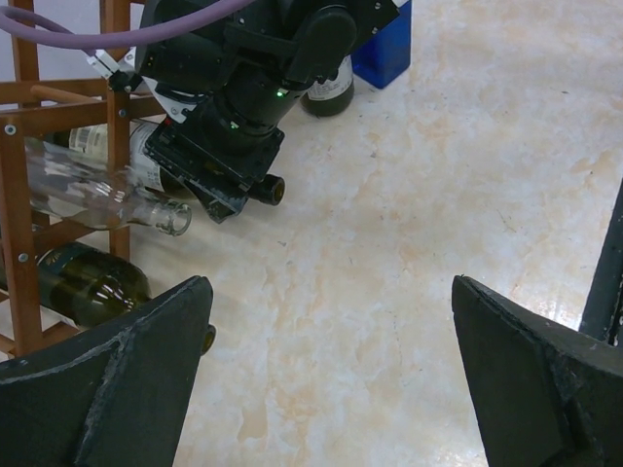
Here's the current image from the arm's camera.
Taking depth into account, the spot at pixel (499,231) and the spot at pixel (84,132) are 42.9 cm apart.
Taking depth into account, the spot at pixel (60,411) and the spot at pixel (419,81) are 56.1 cm apart.
Taking depth into account, the spot at pixel (385,75) and the spot at pixel (427,232) are 22.0 cm apart.
The range from the camera to the spot at pixel (84,132) is 40.6 cm.
Along the camera's viewing axis, the spot at pixel (60,411) is 6.8 cm out.
Comparing the spot at pixel (385,75) and the spot at pixel (226,447), the more distant object is the spot at pixel (385,75).
The estimated depth of the spot at pixel (419,81) from the camera is 54.6 cm.
Looking through the camera, the spot at pixel (427,232) is about 45.6 cm away.
